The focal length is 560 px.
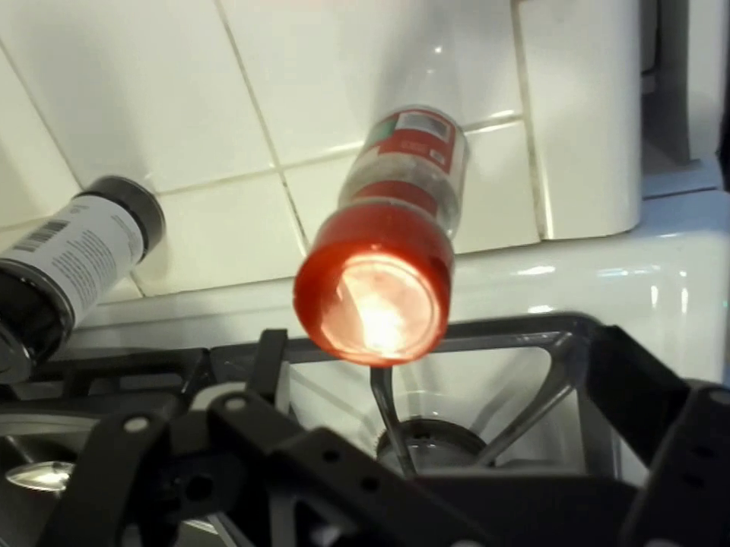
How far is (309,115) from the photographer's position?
0.816 feet

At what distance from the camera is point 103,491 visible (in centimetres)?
8.6

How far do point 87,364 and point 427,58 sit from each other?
12.09 inches

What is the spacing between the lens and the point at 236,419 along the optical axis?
10.7 centimetres

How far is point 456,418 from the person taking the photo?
1.211 ft

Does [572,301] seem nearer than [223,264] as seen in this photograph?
Yes

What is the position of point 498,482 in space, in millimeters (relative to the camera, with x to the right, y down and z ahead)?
(22, 35, 94)

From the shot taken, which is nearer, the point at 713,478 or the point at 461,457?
the point at 713,478

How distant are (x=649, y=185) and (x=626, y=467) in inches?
6.35

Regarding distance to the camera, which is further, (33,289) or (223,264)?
(223,264)

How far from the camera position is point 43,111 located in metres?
0.270

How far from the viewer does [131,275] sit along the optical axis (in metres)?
0.320

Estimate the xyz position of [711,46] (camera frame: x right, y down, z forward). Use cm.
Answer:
(15.1, -10.0, 25.3)

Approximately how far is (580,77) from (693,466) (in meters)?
0.173

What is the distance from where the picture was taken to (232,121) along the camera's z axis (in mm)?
256

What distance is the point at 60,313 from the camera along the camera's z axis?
8.63 inches

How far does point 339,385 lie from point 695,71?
0.272 meters

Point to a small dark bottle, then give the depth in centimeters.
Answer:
(67, 265), 22.8 centimeters
